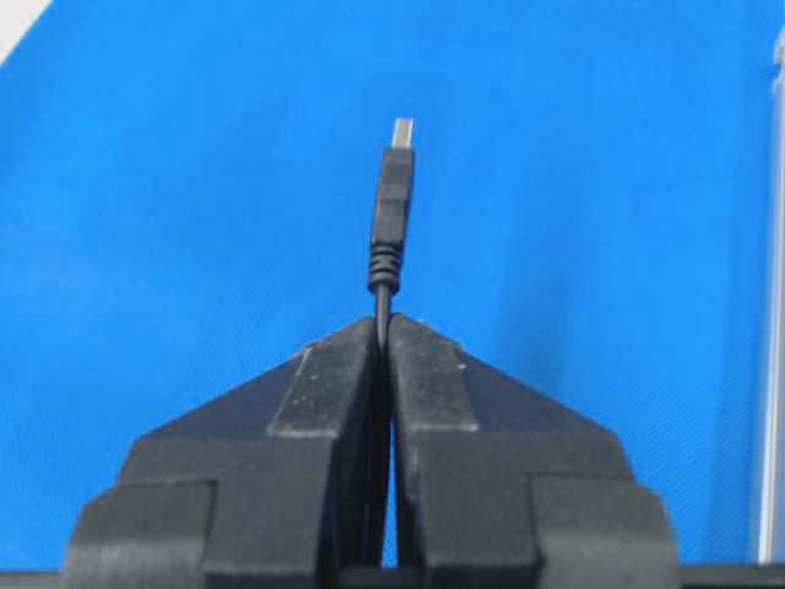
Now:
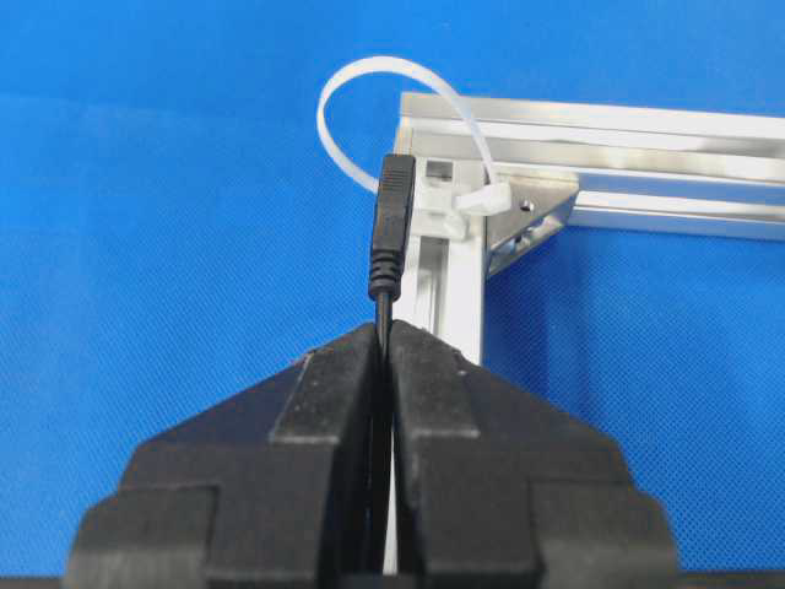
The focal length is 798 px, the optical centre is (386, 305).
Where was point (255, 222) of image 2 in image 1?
[634, 94]
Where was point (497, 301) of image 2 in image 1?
out of view
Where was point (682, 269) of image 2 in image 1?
out of view
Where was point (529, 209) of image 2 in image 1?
out of view
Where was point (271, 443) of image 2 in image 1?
on the gripper
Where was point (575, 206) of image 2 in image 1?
out of view
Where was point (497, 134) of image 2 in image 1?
out of view
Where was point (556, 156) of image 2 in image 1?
out of view
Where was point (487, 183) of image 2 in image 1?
out of view
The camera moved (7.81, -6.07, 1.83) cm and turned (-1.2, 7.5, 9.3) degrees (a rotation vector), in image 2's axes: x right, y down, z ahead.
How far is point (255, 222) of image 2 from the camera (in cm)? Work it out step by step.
Same point in image 1: (634, 94)
Lens distortion: small
Without the rotation = (634, 94) rotated by (1.2, -7.5, -9.3) degrees = (488, 54)
Shift in x = 488 - 255 = 233 px
Pixels from centre = 488 - 386 = 102 px
Depth = (focal length · move right - pixels from centre · move ahead) / shift = (798 · 7.81 - 102 · 1.83) / 233 = (6232.38 - 186.66) / 233 = 6045.72 / 233 = 25.9 cm
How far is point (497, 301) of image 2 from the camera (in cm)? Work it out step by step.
Same point in image 1: out of view, so can't triangulate
Depth by eye ≈ 24.1 cm
